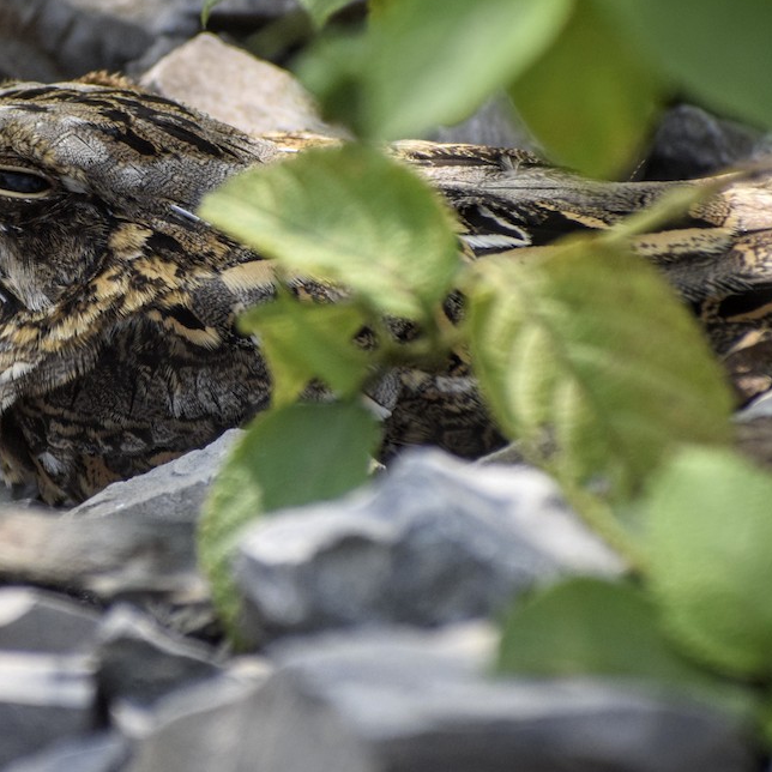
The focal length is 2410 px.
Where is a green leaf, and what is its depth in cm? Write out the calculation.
Location: (593, 357)
Edge pixels: (470, 265), (729, 441)
Size in pixels = sqrt((729 - 470)**2 + (441 - 265)**2) = 313 px
Physical size ~ 6.0 cm
Depth = focal length * physical size / size in pixels = 2410 * 6.0 / 313 = 46.2 cm
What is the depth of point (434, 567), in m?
0.451
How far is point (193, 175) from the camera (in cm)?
68.8
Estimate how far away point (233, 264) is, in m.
0.683
